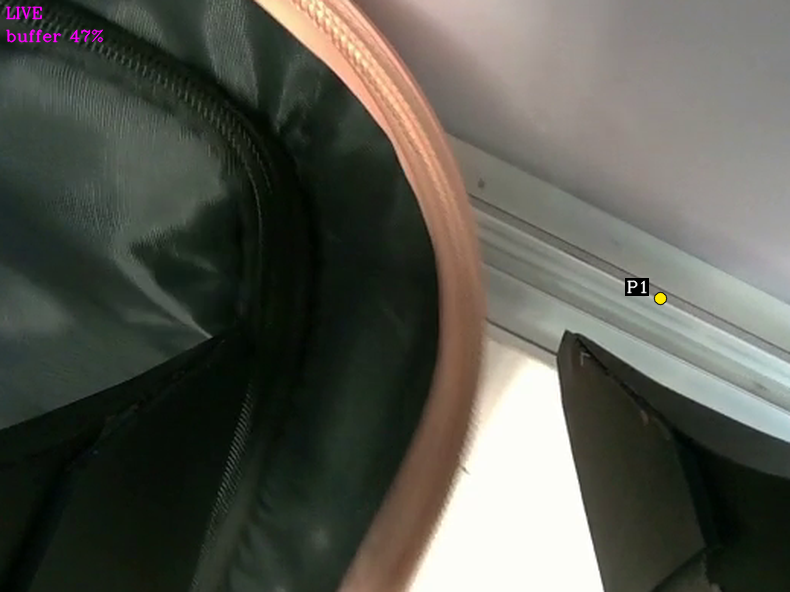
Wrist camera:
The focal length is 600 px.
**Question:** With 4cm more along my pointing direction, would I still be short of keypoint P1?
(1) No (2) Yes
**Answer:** 2

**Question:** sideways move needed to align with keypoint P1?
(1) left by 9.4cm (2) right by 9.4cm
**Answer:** 2

